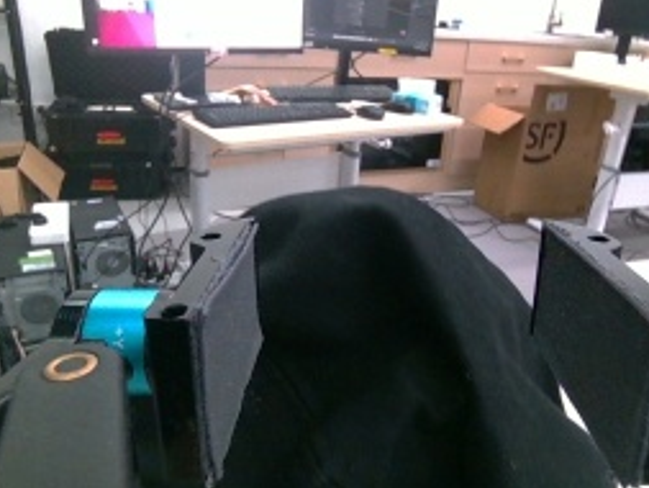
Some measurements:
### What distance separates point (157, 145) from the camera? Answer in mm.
2623 mm.

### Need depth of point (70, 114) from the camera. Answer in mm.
2459 mm.

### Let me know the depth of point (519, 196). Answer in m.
2.620 m.

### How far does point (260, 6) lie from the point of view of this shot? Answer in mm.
1558 mm.

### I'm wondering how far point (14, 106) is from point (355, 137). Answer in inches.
72.4 in.

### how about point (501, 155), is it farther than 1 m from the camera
Yes.

